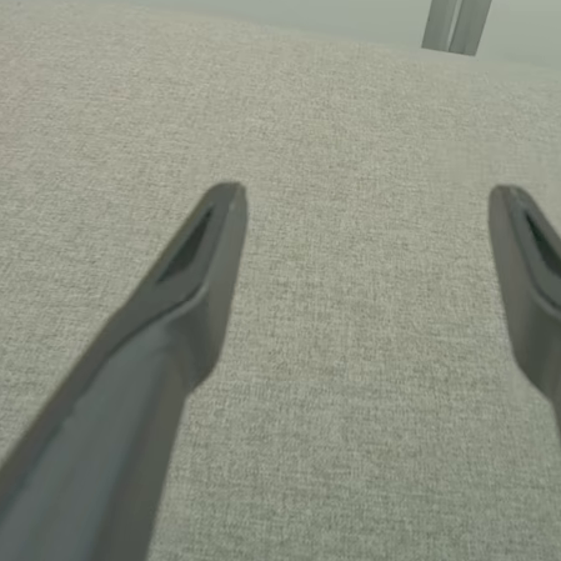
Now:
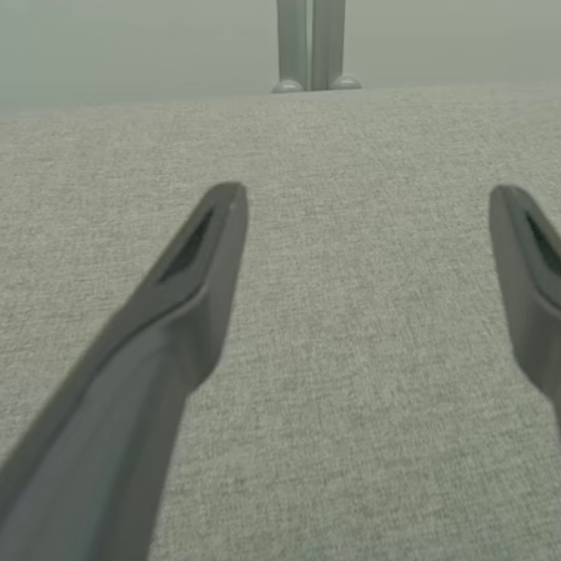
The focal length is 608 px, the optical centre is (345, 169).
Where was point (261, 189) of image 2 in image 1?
[423, 101]
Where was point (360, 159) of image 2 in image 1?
[497, 99]
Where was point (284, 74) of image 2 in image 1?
[425, 45]
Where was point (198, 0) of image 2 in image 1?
out of view
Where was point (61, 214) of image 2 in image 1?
[287, 84]
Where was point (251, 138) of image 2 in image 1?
[416, 69]
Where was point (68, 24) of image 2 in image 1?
out of view
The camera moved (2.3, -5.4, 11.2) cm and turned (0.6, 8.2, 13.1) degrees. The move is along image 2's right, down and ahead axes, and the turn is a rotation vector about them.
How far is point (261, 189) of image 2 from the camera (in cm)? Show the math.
Same point in image 1: (423, 101)
Lens distortion: small
Without the rotation = (423, 101) rotated by (-0.6, -8.2, -13.1) degrees = (320, 102)
Disparity in y = 102 - 189 = -87 px
Pixels from centre = 102 - 169 = -67 px
Depth = (focal length * move down - pixels from centre * move ahead) / disparity = (608 * (-5.4) - (-67) * 11.2) / (-87) = (-3283.2 - (-750.4)) / (-87) = -2532.8 / (-87) = 29.1 cm
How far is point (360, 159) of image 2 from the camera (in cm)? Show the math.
Same point in image 1: (497, 99)
Lens distortion: small
Without the rotation = (497, 99) rotated by (-0.6, -8.2, -13.1) degrees = (389, 85)
Disparity in y = 85 - 159 = -74 px
Pixels from centre = 85 - 169 = -84 px
Depth = (focal length * move down - pixels from centre * move ahead) / disparity = (608 * (-5.4) - (-84) * 11.2) / (-74) = (-3283.2 - (-940.8)) / (-74) = -2342.4 / (-74) = 31.7 cm
